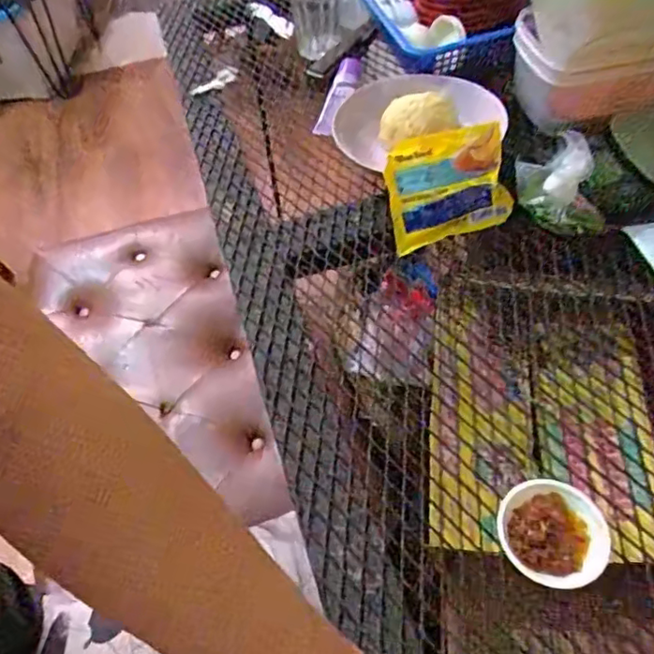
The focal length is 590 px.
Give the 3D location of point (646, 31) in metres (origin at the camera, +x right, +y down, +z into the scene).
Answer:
(0.325, -0.300, 0.598)

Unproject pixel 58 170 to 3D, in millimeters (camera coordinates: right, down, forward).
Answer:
(-987, -574, 2164)

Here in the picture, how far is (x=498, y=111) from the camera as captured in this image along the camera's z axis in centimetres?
65.2

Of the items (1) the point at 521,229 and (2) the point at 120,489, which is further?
(1) the point at 521,229

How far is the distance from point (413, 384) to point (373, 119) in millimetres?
380

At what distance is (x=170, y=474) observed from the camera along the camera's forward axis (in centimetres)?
29.3

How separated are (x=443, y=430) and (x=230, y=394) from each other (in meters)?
0.493

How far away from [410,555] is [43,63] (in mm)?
2187

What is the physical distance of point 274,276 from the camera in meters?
0.621

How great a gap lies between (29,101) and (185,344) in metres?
1.628

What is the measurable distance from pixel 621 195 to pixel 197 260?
709 millimetres

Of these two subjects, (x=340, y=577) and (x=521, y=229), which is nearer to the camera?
(x=340, y=577)

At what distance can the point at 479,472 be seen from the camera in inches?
19.34

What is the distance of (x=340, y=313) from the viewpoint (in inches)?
23.21

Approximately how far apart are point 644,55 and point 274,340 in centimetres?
49.6

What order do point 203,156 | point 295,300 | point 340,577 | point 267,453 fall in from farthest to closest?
point 267,453, point 203,156, point 295,300, point 340,577

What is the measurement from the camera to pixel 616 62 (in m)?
0.629

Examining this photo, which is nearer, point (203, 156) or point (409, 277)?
point (409, 277)

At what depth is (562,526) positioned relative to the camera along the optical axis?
0.444 m

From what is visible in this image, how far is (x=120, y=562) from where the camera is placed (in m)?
0.288

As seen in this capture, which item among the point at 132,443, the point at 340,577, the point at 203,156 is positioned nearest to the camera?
the point at 132,443

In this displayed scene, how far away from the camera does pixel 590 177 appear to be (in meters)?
0.602

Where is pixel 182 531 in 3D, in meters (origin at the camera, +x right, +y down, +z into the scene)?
(-0.073, 0.103, 0.296)
